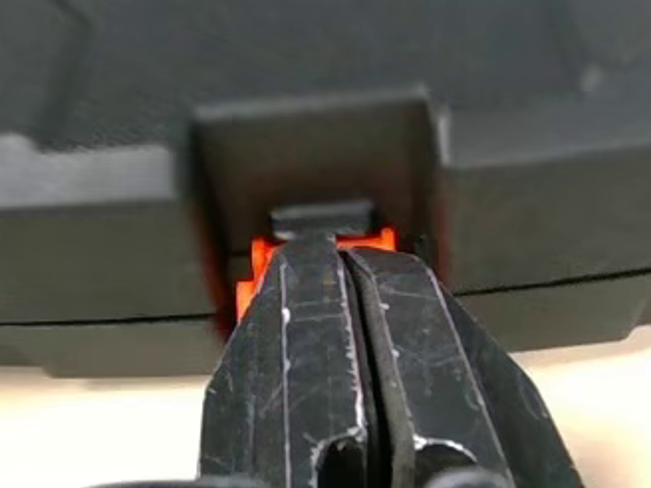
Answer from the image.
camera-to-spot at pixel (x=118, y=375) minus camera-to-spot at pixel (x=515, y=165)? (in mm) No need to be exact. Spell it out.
Forty millimetres.
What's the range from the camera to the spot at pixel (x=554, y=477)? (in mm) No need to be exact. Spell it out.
Sixty-two millimetres.
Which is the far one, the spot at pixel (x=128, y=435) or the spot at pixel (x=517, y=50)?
The spot at pixel (x=128, y=435).
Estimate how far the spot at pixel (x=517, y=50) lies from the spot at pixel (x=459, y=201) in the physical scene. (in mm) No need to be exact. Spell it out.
Twenty-six millimetres.
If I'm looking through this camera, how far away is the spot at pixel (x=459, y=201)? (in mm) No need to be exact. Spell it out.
One hundred sixteen millimetres.
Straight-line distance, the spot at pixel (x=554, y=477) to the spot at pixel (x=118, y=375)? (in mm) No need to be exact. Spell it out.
One hundred nine millimetres.
